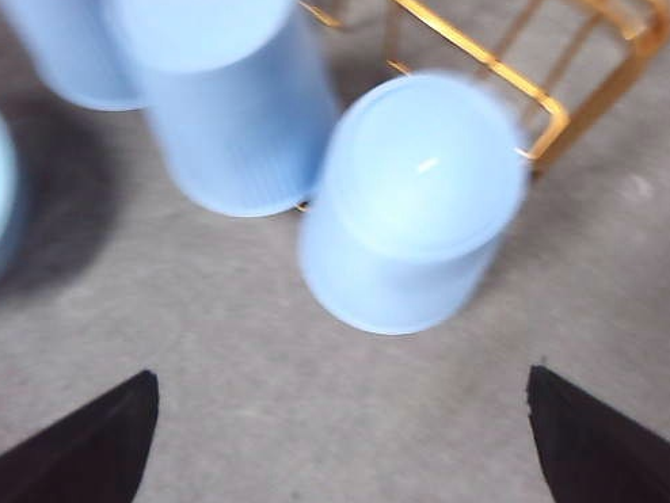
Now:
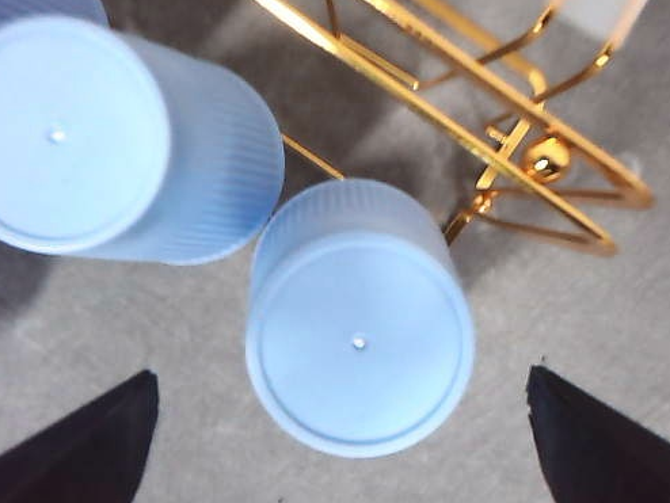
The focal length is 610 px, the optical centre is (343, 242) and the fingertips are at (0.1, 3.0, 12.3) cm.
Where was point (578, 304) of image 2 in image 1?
[595, 308]
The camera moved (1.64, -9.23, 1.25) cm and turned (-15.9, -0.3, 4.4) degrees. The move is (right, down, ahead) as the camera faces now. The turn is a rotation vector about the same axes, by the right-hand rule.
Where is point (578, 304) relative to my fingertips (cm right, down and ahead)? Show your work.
Match in image 1: (595, 308)
Lens distortion: small
Corrected for the turn = (595, 308) rotated by (15.9, 0.3, -4.4) degrees = (600, 117)
Disparity in y = 117 - 304 = -187 px
Pixels from centre = 117 - 242 = -125 px
Depth = (focal length · move down - pixels from centre · move ahead) / disparity = (610 · (-9.23) - (-125) · 1.25) / (-187) = (-5630.3 - (-156.25)) / (-187) = -5474.05 / (-187) = 29.3 cm
Right of the camera = (x - centre x) · depth / focal length = (578 - 343) · 29.3 / 610 = 11.3 cm
Down from the camera = (y - centre y) · depth / focal length = (304 - 242) · 29.3 / 610 = 3.0 cm
Offset = (right, down, depth) - fingertips = (11.3, 3.0, 29.3) - (0.1, 3.0, 12.3) = (11.2, 0.0, 17.0) cm
Between the fingers? no
